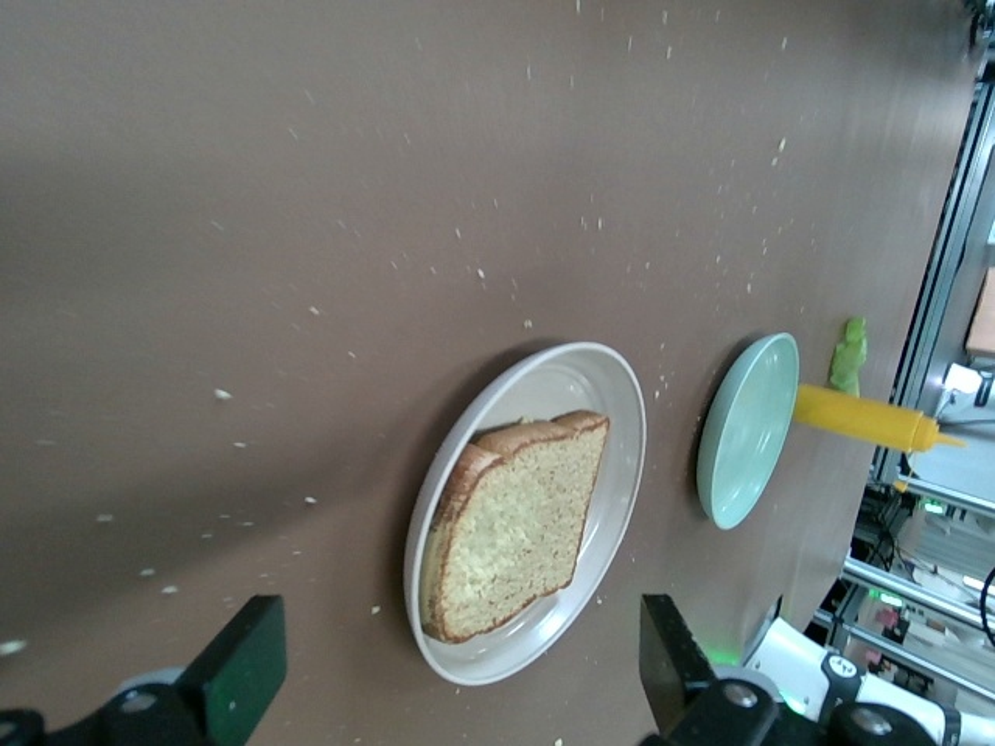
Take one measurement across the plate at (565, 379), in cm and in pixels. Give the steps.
Actual span: about 19.3 cm
Edges: (440, 675), (604, 347)
Apparent span = sqrt((604 - 440)^2 + (675 - 347)^2) = 367 px
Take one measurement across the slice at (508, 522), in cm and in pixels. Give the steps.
Actual span: about 11.2 cm
Edges: (482, 631), (532, 424)
Apparent span = sqrt((532 - 482)^2 + (631 - 424)^2) = 213 px
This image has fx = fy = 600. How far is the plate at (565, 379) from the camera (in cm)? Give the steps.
Depth = focal length * actual span / apparent span = 600 * 19.3 / 367 = 31.6 cm
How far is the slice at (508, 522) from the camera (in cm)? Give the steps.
Depth = focal length * actual span / apparent span = 600 * 11.2 / 213 = 31.5 cm
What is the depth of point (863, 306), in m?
0.92
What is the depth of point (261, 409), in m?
0.22
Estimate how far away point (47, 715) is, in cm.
19.1
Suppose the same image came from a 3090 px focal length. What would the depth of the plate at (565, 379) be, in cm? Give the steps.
Depth = focal length * actual span / apparent span = 3090 * 19.3 / 367 = 162.5 cm
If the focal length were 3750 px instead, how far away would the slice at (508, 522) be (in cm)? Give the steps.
Depth = focal length * actual span / apparent span = 3750 * 11.2 / 213 = 197.2 cm
